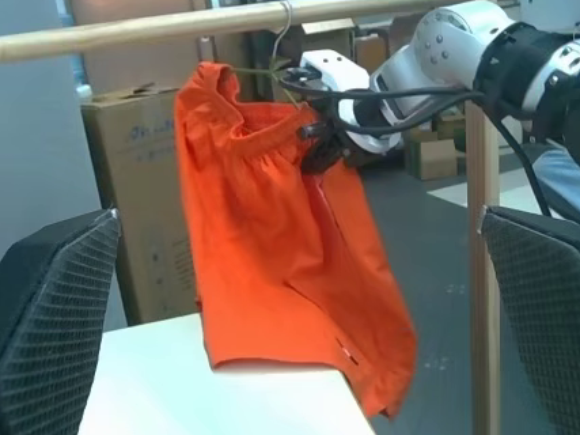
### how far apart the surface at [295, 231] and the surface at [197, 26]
The surface at [197, 26] lies at a distance from the surface at [295, 231] of about 219 millimeters.

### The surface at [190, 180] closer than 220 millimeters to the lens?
No

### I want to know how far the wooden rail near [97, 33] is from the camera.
From the viewpoint of this photo, the wooden rail near [97, 33] is 456 millimeters away.

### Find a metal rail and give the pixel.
I can't tell, because I don't see any metal rail.

